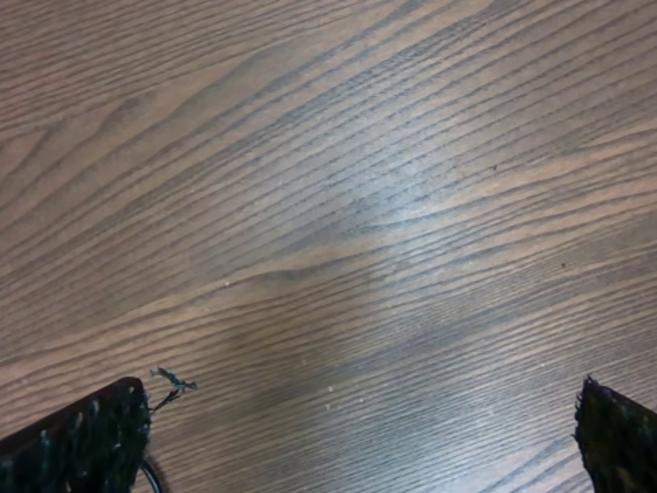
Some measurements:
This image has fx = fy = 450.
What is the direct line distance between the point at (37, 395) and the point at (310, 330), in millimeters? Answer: ~167mm
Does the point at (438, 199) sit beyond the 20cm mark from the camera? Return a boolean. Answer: true
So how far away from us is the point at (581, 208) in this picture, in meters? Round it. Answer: ~0.26m
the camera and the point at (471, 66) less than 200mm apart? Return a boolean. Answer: false
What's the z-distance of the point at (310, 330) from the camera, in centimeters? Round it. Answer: ~27cm
